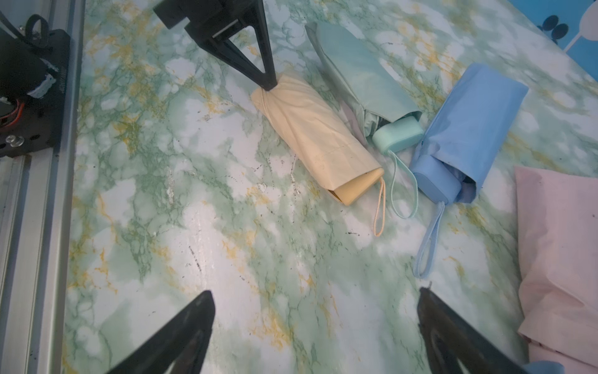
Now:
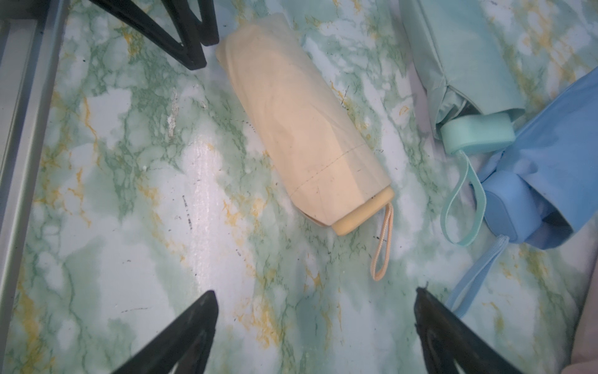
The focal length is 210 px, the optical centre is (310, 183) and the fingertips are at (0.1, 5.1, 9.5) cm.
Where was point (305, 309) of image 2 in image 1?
[305, 307]
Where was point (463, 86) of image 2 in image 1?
[374, 107]
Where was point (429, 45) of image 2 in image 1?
[345, 87]
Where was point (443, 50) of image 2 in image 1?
[354, 88]
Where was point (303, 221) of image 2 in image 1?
[288, 237]
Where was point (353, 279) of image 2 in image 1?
[337, 271]
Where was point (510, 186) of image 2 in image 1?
[428, 164]
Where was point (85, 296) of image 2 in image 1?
[121, 353]
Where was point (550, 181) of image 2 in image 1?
[450, 153]
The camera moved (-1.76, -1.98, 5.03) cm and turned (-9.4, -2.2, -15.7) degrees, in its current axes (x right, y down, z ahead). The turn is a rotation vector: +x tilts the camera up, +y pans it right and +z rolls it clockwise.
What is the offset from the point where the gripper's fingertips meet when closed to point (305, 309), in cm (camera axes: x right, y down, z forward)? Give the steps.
In image 1: (305, 307)
Lens distortion: small
Corrected for the turn = (305, 307) rotated by (9.4, 2.2, 15.7) degrees = (287, 260)
Disparity in y = 260 - 309 = -49 px
Pixels from centre = 260 - 183 = 77 px
Depth = (focal length · move down - pixels from centre · move ahead) / disparity = (210 · (-1.98) - 77 · 5.03) / (-49) = (-415.8 - 387.31) / (-49) = -803.11 / (-49) = 16.4 cm
Right of the camera ≈ -0.4 cm
Down from the camera ≈ 9.3 cm
Offset = (right, down, depth) - fingertips = (-0.4, 9.3, 16.4) - (0.1, 5.1, 9.5) = (-0.5, 4.2, 6.9) cm
Between the fingers? no
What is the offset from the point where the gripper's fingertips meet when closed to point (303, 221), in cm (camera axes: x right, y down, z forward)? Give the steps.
In image 1: (288, 237)
Lens distortion: small
Corrected for the turn = (288, 237) rotated by (9.4, 2.2, 15.7) degrees = (288, 195)
Disparity in y = 195 - 221 = -26 px
Pixels from centre = 195 - 183 = 12 px
Depth = (focal length · move down - pixels from centre · move ahead) / disparity = (210 · (-1.98) - 12 · 5.03) / (-26) = (-415.8 - 60.36) / (-26) = -476.16 / (-26) = 18.3 cm
Right of the camera ≈ -0.6 cm
Down from the camera ≈ 3.1 cm
Offset = (right, down, depth) - fingertips = (-0.6, 3.1, 18.3) - (0.1, 5.1, 9.5) = (-0.7, -2.0, 8.8) cm
Between the fingers? no
